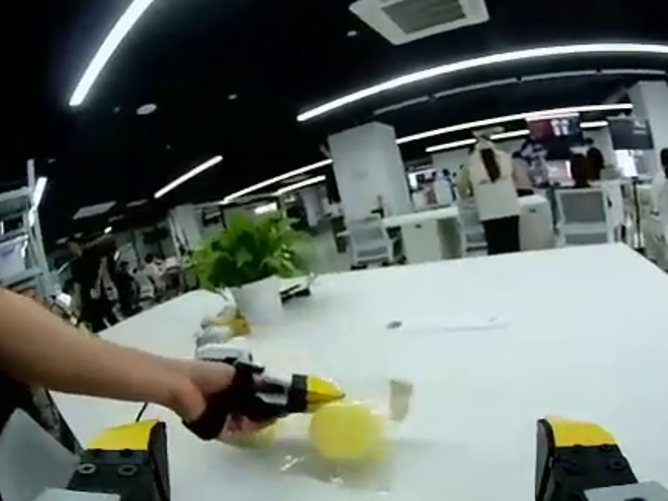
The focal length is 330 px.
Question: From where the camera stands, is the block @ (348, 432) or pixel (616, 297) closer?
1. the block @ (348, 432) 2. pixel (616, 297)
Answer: 1.

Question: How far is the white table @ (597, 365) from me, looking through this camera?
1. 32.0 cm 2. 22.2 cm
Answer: 1.

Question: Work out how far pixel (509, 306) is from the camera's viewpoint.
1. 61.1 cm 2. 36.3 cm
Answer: 1.

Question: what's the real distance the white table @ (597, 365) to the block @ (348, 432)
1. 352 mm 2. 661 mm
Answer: 1.

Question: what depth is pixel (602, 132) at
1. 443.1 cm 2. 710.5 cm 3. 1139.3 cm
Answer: 1.

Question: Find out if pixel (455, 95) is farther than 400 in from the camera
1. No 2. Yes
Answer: 1.

